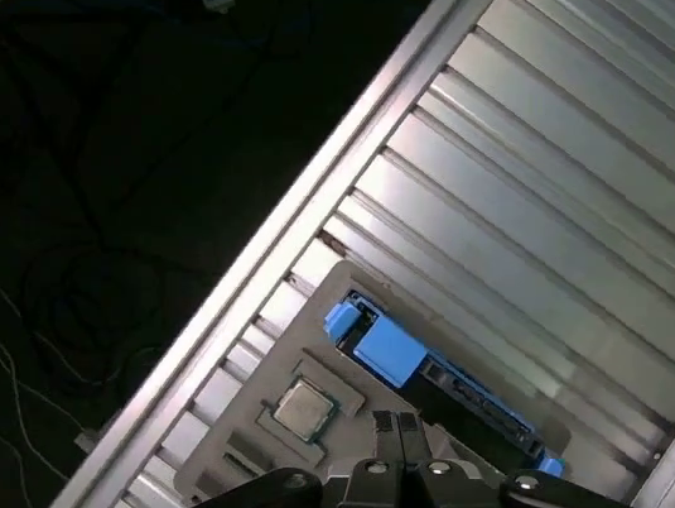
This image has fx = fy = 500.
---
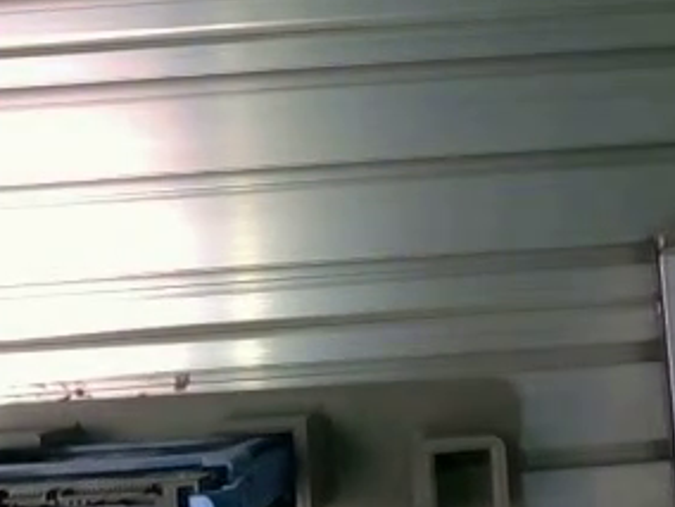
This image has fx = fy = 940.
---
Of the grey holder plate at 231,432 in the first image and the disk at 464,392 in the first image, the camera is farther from the grey holder plate.
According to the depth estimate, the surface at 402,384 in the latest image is 36.8cm from the camera.
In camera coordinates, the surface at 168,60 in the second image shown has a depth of 39.2cm.
